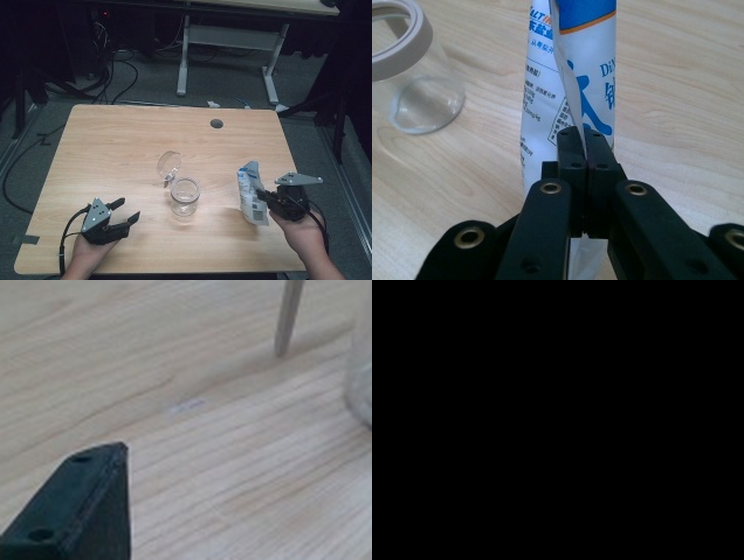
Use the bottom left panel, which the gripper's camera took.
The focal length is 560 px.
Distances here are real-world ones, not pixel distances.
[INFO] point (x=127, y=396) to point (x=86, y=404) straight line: 17 millimetres
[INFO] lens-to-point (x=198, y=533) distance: 173 millimetres
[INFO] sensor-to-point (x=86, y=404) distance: 228 millimetres
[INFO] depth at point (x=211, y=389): 238 millimetres
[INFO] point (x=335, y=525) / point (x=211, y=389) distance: 86 millimetres
